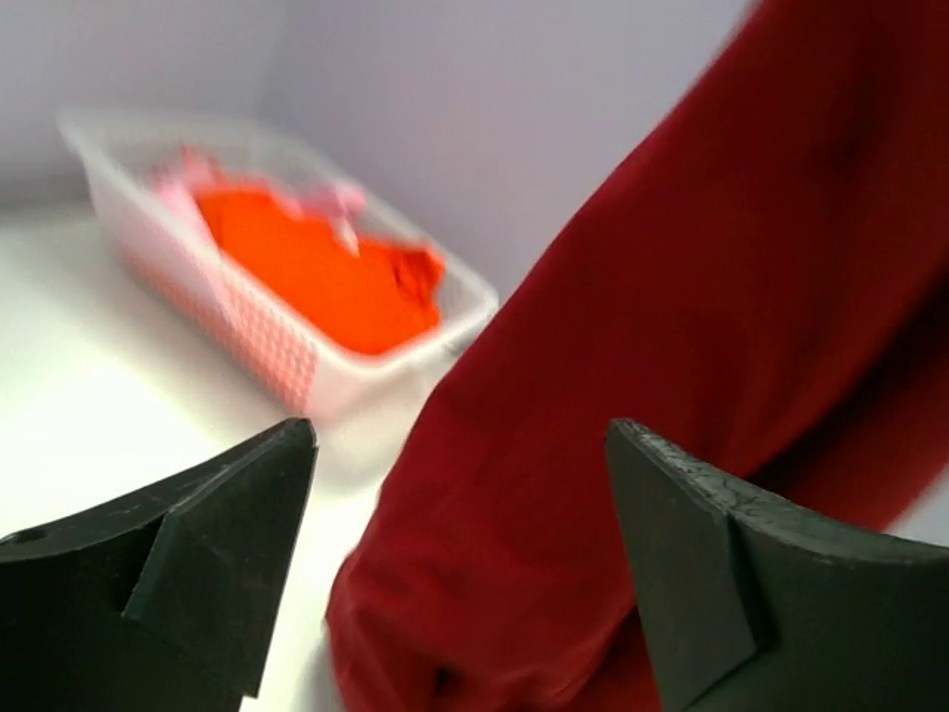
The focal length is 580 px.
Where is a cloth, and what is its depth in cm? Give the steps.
Pixel: (371, 300)
Endpoints: (208, 229), (440, 319)
Size in pixels = √((440 - 208)² + (319 - 229)²) = 249 px
True size ≈ 21.7 cm
Distance from the camera = focal length · true size / size in pixels = 580 · 21.7 / 249 = 50.5 cm
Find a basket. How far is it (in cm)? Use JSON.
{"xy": [321, 378], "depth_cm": 44.6}
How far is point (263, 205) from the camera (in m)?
0.50
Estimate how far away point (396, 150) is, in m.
0.69
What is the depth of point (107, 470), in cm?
34.7
